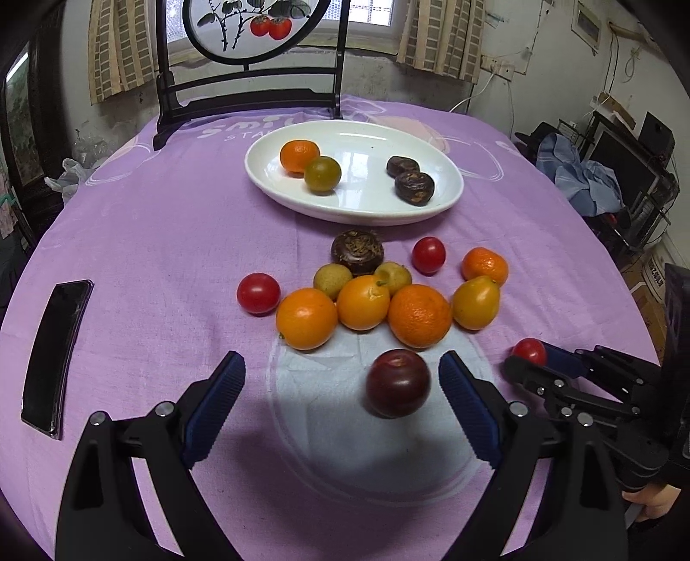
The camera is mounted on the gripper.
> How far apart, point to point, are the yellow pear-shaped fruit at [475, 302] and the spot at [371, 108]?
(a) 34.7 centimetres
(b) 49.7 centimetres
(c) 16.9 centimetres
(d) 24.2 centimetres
b
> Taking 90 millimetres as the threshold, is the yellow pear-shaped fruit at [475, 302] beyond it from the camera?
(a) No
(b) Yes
b
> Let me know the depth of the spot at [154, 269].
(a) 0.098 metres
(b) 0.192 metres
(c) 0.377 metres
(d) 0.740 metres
b
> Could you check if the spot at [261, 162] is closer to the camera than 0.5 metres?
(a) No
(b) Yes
b
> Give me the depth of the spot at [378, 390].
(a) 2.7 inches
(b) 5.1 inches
b
